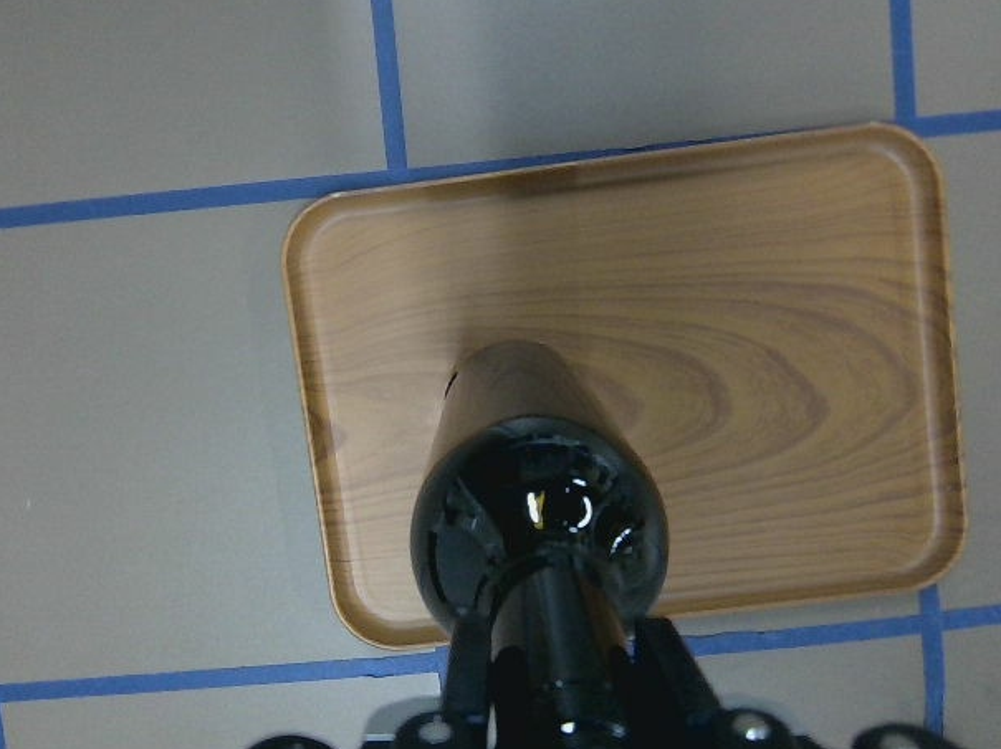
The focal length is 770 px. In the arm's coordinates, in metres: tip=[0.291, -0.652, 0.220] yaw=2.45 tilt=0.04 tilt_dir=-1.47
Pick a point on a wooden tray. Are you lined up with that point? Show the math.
Wooden tray: at (766, 319)
Going straight down, the gripper lands at: (563, 664)
Error right in the image ≈ 0.108 m
Error up in the image ≈ 0.074 m
Image right, in the arm's axes = (cos(yaw), sin(yaw)) = (cos(2.45), sin(2.45)) = (-0.770, 0.638)
Image up, in the arm's axes = (-sin(yaw), cos(yaw)) = (-0.638, -0.770)
Move = error right × image right + error up × image up = 0.108 × (-0.770, 0.638) + 0.074 × (-0.638, -0.770) = (-0.130, 0.012) m
Goal = tip + move = (0.291, -0.652) + (-0.130, 0.012) = (0.161, -0.640) m
Length of the move = √((-0.130)² + 0.012²) = 0.131 m
Lined up (within 0.02 m)? 0.131 ≥ 0.02, so no
